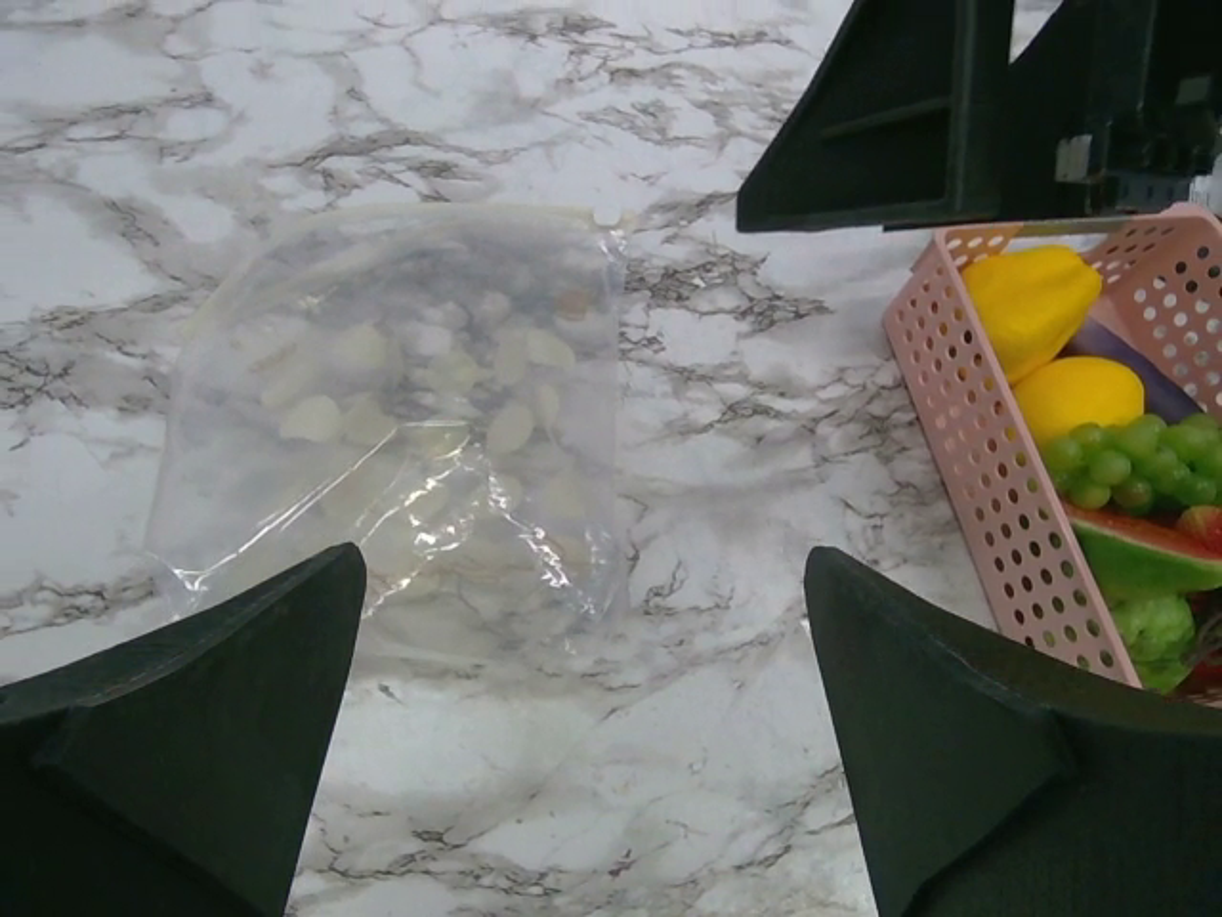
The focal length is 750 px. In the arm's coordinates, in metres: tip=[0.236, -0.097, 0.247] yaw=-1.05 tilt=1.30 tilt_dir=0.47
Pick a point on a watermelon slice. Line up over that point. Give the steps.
Watermelon slice: pixel (1138, 558)
Spot straight below the gripper: (510, 703)
Offset right in the image ≈ 0.277 m
Offset up in the image ≈ 0.057 m
Image right, in the arm's axes = (cos(yaw), sin(yaw)) = (cos(-1.05), sin(-1.05)) = (0.498, -0.867)
Image up, in the arm's axes = (-sin(yaw), cos(yaw)) = (0.867, 0.498)
Move = offset right * image right + offset up * image up = 0.277 * (0.498, -0.867) + 0.057 * (0.867, 0.498) = (0.187, -0.212) m
Goal = tip + move = (0.236, -0.097) + (0.187, -0.212) = (0.423, -0.309) m
Distance to move = sqrt(0.187^2 + (-0.212)^2) = 0.283 m
Lined up to begin with (within 0.02 m)? 0.283 >= 0.02, so no
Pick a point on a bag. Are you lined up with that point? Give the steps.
Bag: pixel (396, 390)
Spot straight below the gripper: (510, 703)
Offset right in the image ≈ -0.072 m
Offset up in the image ≈ 0.164 m
Image right, in the arm's axes = (cos(yaw), sin(yaw)) = (cos(-1.05), sin(-1.05)) = (0.498, -0.867)
Image up, in the arm's axes = (-sin(yaw), cos(yaw)) = (0.867, 0.498)
Move = offset right * image right + offset up * image up = -0.072 * (0.498, -0.867) + 0.164 * (0.867, 0.498) = (0.106, 0.144) m
Goal = tip + move = (0.236, -0.097) + (0.106, 0.144) = (0.342, 0.047) m
Distance to move = sqrt(0.106^2 + 0.144^2) = 0.179 m
Lined up (within 0.02 m)? 0.179 >= 0.02, so no
